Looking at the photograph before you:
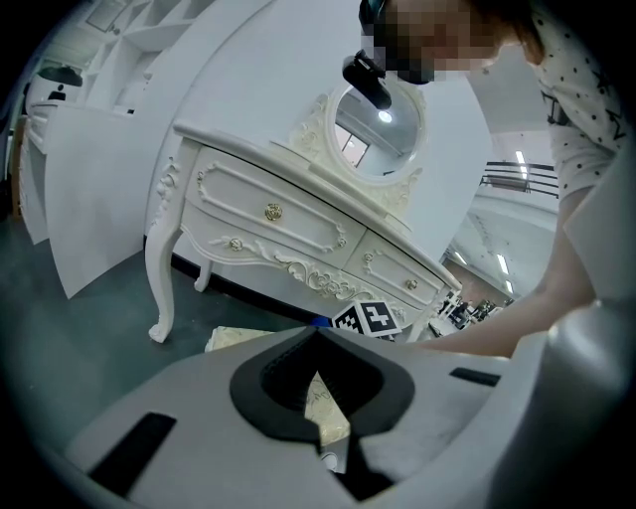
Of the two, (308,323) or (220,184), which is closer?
(220,184)

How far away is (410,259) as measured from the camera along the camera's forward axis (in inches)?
14.33

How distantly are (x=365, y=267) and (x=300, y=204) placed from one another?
221mm

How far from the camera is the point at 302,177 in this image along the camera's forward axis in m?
0.249

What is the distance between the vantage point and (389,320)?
21.2 cm

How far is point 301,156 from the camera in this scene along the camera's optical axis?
0.475 meters

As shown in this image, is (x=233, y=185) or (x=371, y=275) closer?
(x=233, y=185)

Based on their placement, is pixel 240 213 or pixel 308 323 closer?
pixel 240 213

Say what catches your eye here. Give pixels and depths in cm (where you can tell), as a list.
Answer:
- oval mirror (383, 134)
- plain white wall (230, 71)
- fancy white dressing table (289, 234): 30.3 cm

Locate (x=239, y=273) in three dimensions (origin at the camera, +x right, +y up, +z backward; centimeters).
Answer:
(-43.7, -10.5, -80.6)

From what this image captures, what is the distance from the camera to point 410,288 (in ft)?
1.253

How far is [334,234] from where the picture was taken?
325 mm

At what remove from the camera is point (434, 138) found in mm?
582

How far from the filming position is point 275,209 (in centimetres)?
26.0

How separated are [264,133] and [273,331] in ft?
3.312

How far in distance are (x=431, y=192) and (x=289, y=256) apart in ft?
2.906

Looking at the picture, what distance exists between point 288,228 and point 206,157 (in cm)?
21.5

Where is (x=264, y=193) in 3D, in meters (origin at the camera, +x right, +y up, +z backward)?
(-0.094, 0.114, -0.256)
